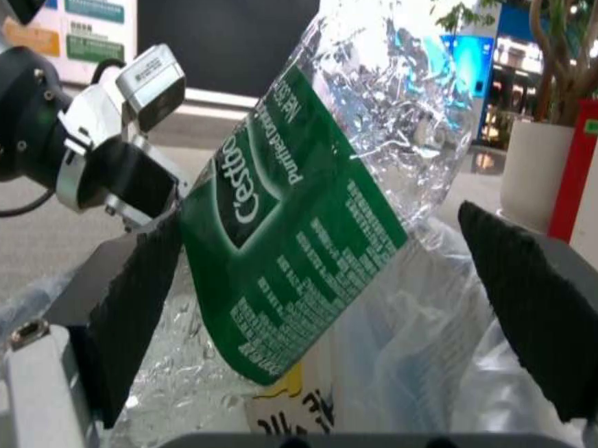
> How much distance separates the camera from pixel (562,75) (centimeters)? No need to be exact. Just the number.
166
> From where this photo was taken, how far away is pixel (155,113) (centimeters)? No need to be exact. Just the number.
23
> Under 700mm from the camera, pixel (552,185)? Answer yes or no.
No
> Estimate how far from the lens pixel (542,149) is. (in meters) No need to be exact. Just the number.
1.58
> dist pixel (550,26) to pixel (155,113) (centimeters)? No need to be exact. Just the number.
201
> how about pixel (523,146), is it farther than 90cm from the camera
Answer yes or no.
Yes
